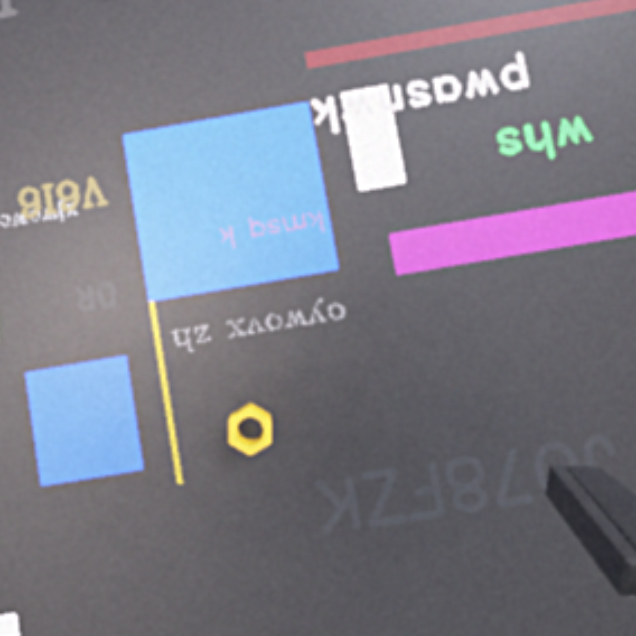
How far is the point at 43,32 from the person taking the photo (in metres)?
0.150

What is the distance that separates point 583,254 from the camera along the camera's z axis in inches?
6.42

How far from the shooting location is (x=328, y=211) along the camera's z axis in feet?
0.518

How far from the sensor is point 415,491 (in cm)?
16.3

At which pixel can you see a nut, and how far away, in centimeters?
(245, 442), 15.6 centimeters

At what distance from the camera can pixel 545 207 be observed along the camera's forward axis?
0.162 meters
